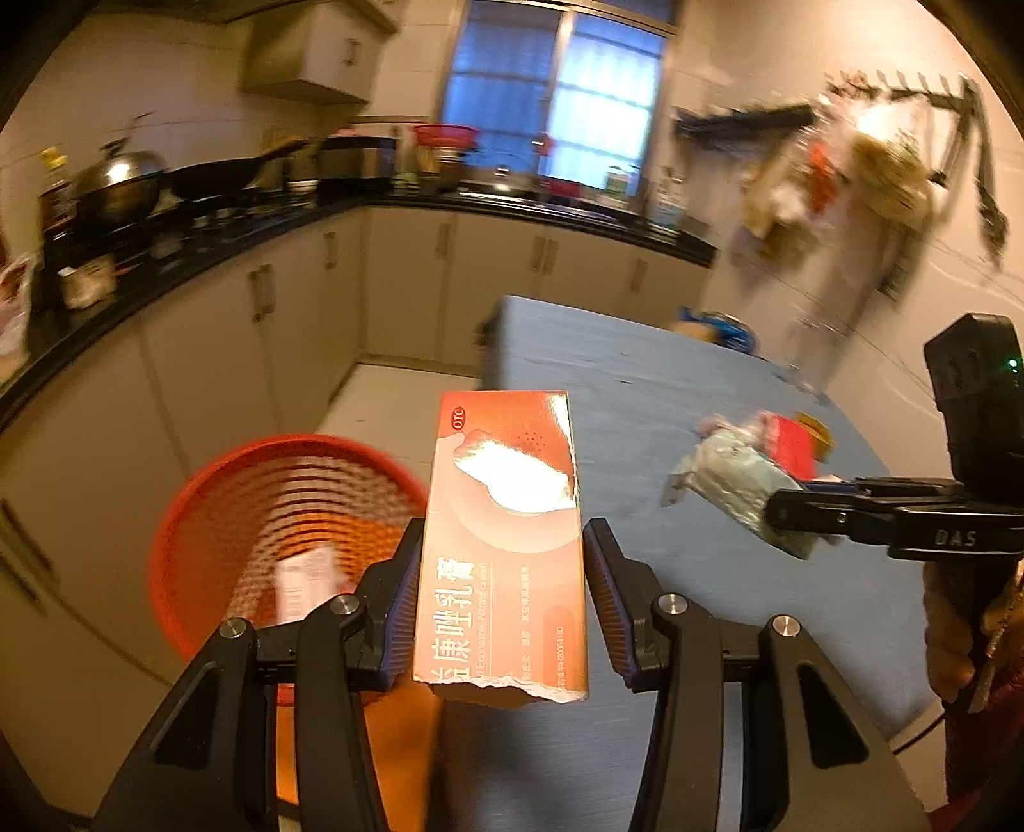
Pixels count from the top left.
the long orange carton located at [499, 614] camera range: 9.3 cm
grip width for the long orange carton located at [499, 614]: 4.5 cm
